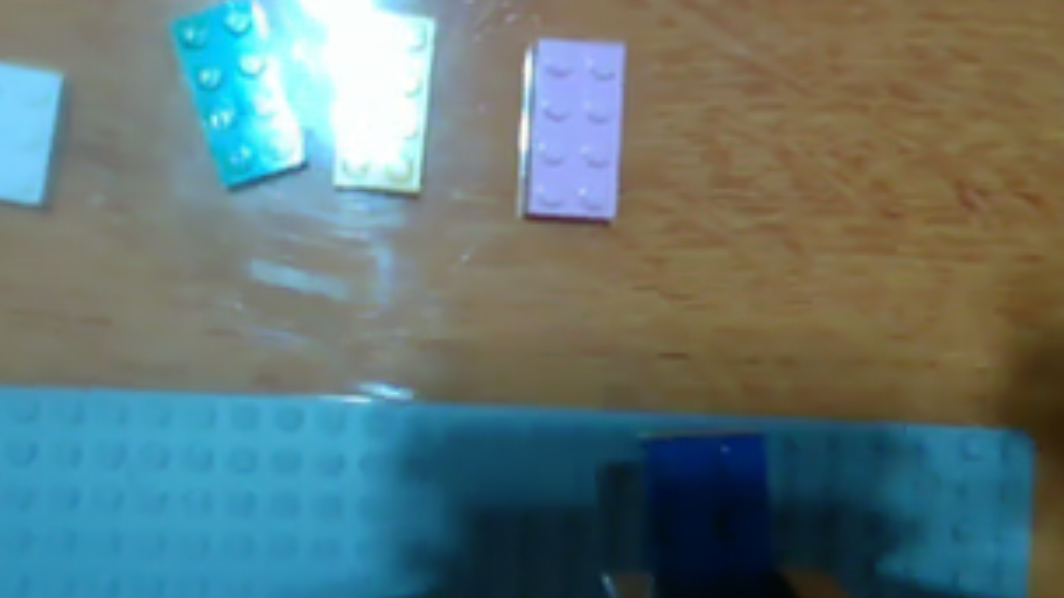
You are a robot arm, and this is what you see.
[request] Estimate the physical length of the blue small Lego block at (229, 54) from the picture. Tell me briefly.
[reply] Approximately 31 mm.
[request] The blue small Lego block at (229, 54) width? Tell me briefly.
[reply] 16 mm, roughly.
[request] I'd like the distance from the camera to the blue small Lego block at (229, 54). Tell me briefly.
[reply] 284 mm from the camera.
